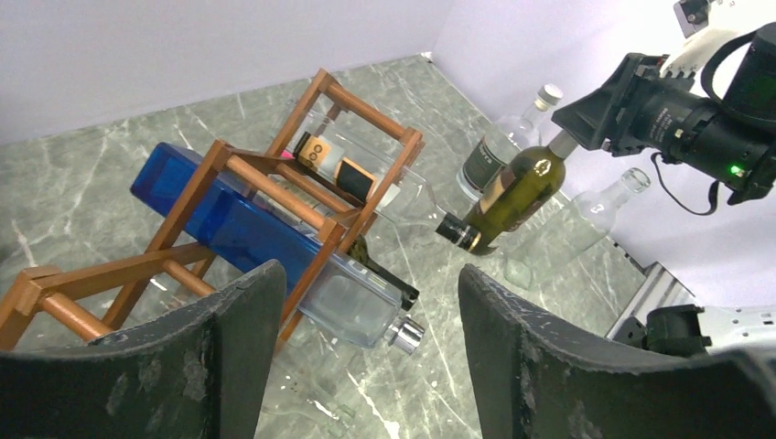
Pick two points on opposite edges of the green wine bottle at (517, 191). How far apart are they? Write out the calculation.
True size ≈ 7.1 cm
Edges: (500, 174), (536, 209)
Size in the image = √((536 - 500)² + (209 - 174)²) = 50 px
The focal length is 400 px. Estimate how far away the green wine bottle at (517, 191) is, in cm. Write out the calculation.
Depth = focal length × true size / size in the image = 400 × 7.1 / 50 = 56.8 cm
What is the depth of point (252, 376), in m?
0.111
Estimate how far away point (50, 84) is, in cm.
49.0
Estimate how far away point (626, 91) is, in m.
0.388
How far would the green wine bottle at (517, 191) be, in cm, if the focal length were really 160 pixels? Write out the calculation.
Depth = focal length × true size / size in the image = 160 × 7.1 / 50 = 22.7 cm
